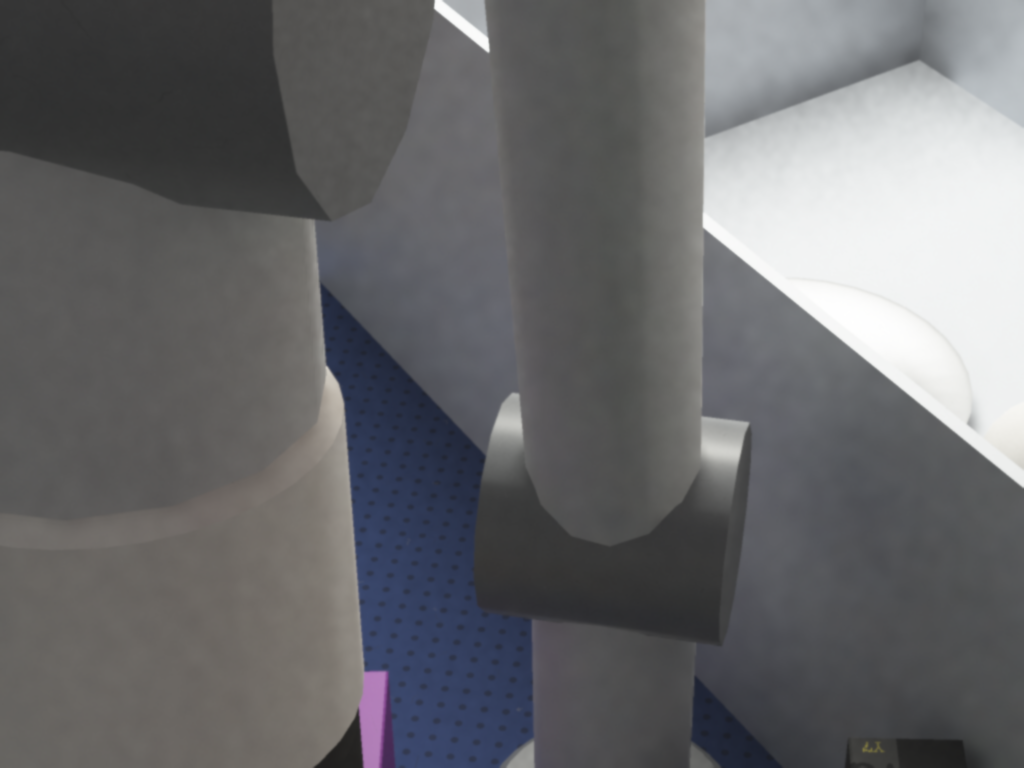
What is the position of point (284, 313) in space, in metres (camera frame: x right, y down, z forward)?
(-0.027, -0.008, 0.264)

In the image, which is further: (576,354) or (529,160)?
(576,354)

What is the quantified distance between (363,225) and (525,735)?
0.933 feet

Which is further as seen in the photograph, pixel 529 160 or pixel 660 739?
pixel 660 739

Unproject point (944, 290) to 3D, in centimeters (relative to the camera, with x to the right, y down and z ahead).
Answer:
(21.8, -4.7, 111.4)

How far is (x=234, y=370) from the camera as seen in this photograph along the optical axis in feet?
0.850

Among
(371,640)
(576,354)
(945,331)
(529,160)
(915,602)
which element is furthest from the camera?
(945,331)

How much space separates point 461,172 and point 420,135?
0.035 meters

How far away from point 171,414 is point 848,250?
91.5 centimetres

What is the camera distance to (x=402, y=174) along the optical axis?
0.996 metres

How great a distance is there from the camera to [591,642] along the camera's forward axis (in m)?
0.724

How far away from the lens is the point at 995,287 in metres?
1.116

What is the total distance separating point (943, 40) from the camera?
1265 millimetres

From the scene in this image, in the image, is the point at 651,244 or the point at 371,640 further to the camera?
the point at 371,640

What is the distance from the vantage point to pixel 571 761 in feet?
2.508

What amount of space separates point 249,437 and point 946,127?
1018 millimetres

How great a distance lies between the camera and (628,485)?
66.7 cm

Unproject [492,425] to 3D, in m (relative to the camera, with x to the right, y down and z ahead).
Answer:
(-0.009, 0.019, 1.007)

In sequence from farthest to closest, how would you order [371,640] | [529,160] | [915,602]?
[371,640], [915,602], [529,160]

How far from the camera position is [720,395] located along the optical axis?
81.4cm

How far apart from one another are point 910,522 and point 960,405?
0.982ft

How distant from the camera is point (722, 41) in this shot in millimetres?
1196

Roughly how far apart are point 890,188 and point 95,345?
3.201 ft
